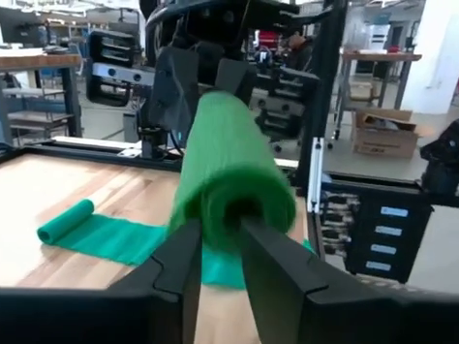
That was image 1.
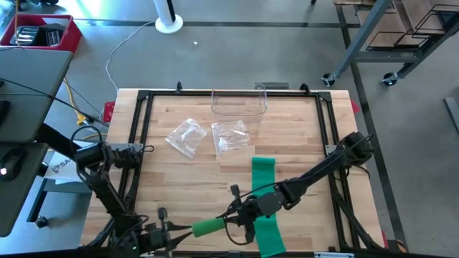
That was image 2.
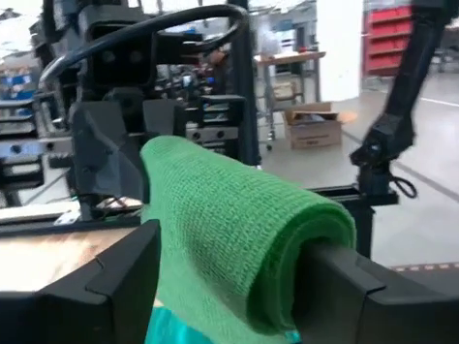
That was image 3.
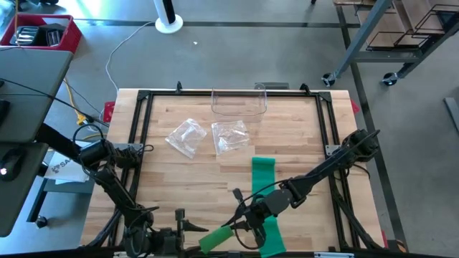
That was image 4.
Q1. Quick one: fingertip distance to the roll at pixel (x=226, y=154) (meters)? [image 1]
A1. 0.03 m

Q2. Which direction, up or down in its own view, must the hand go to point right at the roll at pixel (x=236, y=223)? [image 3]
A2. up

